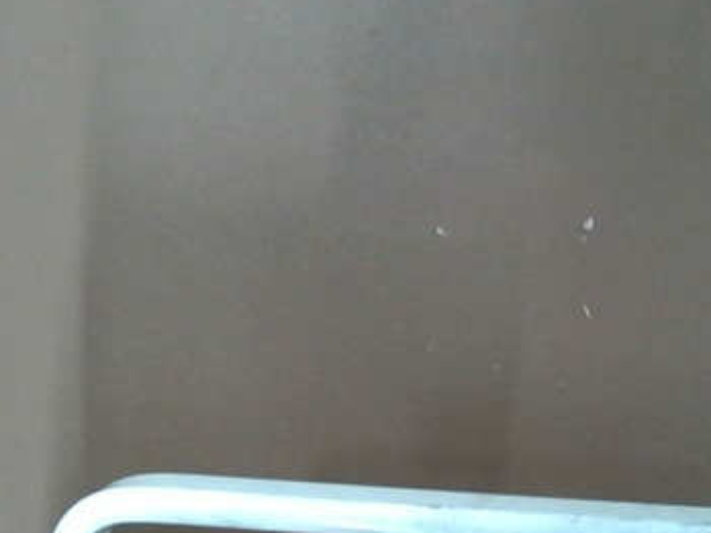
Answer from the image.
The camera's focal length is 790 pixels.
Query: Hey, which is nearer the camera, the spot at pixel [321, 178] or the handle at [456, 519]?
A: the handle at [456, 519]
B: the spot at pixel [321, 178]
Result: A
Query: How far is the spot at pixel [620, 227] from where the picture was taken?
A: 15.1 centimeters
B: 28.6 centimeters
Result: B
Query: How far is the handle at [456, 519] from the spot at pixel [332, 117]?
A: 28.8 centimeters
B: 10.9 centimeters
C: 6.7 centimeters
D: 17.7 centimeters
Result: D
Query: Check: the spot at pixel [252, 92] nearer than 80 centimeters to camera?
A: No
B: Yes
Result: B
